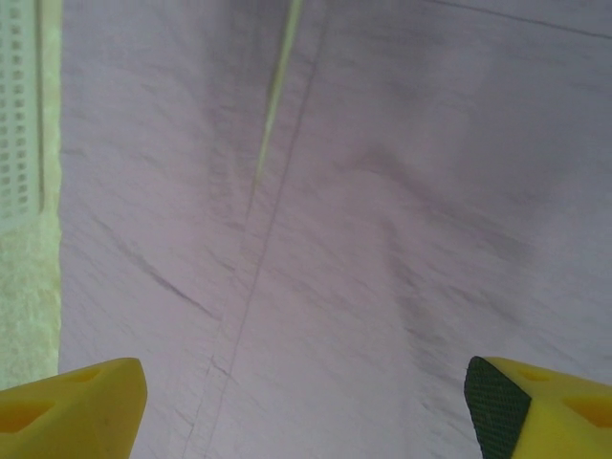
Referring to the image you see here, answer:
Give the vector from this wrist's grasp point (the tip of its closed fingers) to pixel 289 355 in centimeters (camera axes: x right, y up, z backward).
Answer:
(-1.1, -3.7, -13.0)

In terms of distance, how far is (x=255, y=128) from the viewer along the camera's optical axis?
199 millimetres

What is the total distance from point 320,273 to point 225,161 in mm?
84

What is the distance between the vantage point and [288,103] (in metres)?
0.185

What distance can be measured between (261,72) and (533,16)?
118 mm

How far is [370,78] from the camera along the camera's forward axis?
0.161m

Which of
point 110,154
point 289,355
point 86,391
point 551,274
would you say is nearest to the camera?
point 86,391

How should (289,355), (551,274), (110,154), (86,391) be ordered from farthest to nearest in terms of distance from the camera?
(110,154), (289,355), (551,274), (86,391)

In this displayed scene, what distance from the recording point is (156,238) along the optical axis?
26.7 centimetres

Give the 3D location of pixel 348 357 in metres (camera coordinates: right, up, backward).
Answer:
(0.023, -0.066, -0.200)

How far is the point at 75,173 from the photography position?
307 mm

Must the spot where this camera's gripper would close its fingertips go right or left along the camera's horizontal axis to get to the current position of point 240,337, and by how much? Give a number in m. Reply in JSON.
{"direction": "left", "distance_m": 0.043}

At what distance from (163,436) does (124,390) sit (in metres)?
0.293

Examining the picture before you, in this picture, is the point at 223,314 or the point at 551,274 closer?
the point at 551,274

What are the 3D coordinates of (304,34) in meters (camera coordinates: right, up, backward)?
(-0.001, 0.092, -0.172)

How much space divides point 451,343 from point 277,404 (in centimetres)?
12.4

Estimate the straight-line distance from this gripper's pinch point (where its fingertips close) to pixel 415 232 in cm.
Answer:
9.4

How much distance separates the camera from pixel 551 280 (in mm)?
141

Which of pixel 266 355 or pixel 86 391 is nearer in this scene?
pixel 86 391

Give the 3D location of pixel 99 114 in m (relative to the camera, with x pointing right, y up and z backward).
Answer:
(-0.149, 0.087, -0.270)

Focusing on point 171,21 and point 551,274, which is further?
point 171,21

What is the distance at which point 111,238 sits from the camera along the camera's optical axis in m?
0.300

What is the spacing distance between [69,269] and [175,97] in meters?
0.223

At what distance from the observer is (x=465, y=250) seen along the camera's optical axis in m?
0.156

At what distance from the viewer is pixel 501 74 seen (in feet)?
0.444

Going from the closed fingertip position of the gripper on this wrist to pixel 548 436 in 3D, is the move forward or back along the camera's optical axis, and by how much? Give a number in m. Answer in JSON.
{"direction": "back", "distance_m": 0.029}
